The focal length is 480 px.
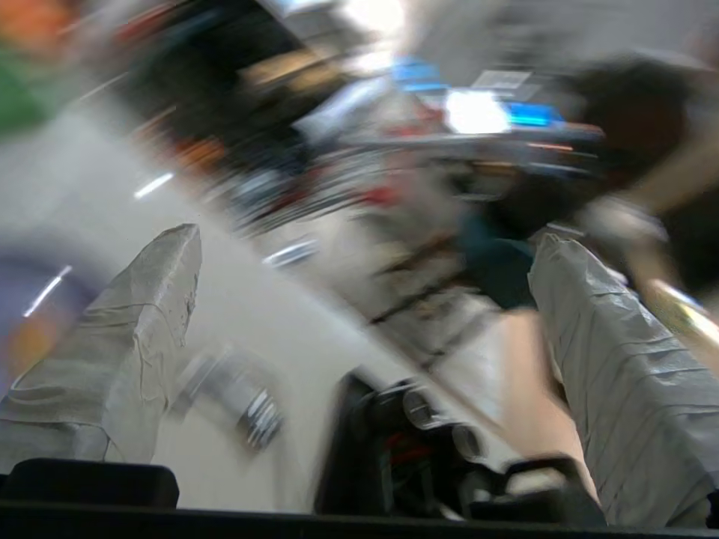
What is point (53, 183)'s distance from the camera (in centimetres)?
57.9

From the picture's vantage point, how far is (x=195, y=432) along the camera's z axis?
547 millimetres

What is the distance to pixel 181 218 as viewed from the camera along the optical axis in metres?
0.687

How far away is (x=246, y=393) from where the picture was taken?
24.30 inches

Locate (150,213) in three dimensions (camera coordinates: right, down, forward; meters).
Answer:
(-0.294, -0.078, 0.659)

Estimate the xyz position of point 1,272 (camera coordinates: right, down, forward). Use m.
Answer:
(-0.367, 0.003, 0.468)

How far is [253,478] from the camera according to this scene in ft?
1.851

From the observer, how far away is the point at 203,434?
1.807 feet

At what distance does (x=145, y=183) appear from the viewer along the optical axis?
0.680 m

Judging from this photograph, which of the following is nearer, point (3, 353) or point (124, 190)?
point (3, 353)

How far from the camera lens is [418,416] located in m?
0.694

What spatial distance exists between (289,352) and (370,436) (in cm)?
16.7

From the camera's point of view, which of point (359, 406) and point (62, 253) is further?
point (359, 406)

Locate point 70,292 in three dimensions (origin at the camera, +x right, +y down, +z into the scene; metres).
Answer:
(-0.321, 0.025, 0.513)

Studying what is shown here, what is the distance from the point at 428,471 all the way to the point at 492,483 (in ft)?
0.320

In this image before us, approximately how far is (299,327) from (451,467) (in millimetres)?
292

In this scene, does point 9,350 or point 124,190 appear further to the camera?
point 124,190

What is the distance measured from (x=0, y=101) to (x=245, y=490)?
21.87 inches

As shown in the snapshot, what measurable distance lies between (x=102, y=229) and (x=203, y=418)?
0.270 meters

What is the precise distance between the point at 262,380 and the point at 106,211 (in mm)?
303

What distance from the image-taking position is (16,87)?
0.585 m
